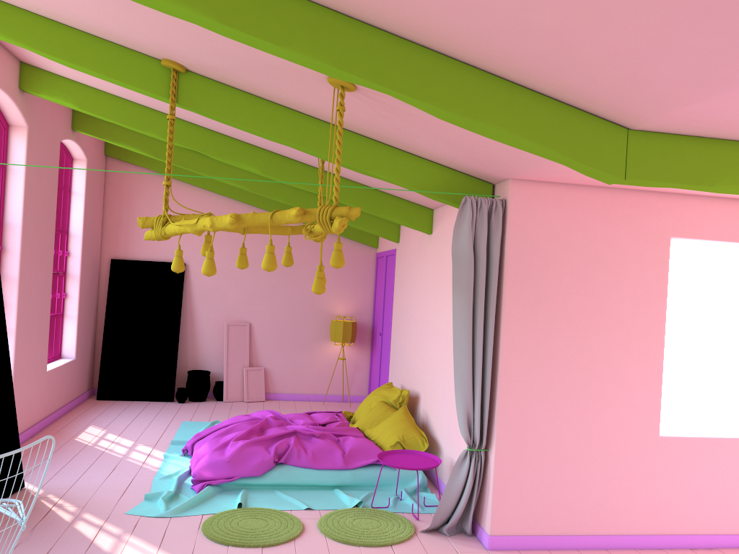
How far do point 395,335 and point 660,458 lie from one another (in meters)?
4.32

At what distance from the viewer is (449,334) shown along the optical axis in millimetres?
6418

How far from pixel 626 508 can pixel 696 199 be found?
2.61 m

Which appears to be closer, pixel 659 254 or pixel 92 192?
pixel 659 254

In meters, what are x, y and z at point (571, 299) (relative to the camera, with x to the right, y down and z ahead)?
(1.62, 0.12, 5.13)

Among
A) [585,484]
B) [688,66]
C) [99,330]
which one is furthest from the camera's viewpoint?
[99,330]

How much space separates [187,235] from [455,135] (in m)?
7.04

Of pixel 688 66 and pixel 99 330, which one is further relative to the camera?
pixel 99 330

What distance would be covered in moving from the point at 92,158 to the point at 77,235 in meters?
1.19

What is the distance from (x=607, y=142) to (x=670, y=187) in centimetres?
49

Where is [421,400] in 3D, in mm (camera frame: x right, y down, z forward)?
(597, 1346, 7402)

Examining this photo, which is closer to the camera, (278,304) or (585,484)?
(585,484)

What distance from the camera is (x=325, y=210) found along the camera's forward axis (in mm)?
4042

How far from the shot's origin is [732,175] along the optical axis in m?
3.47

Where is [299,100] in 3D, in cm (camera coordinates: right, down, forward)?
(-53, -138, 480)

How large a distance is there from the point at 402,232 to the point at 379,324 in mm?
1981

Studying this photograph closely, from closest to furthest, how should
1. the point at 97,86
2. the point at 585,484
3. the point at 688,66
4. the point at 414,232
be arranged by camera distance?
the point at 688,66, the point at 585,484, the point at 97,86, the point at 414,232

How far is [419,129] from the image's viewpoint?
4.55 m

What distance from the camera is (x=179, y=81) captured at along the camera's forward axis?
195 inches

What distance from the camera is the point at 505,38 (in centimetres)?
285

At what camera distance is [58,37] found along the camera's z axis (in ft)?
15.8

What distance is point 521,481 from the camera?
5078 mm

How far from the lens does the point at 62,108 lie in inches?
316
